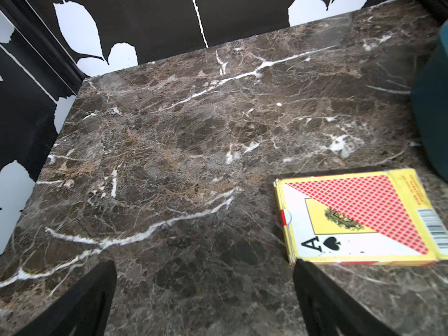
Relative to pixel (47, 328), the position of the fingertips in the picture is higher.
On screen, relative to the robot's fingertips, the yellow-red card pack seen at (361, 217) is higher.
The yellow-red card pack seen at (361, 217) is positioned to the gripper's right.
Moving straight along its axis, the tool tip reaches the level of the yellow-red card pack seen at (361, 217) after 50 mm.
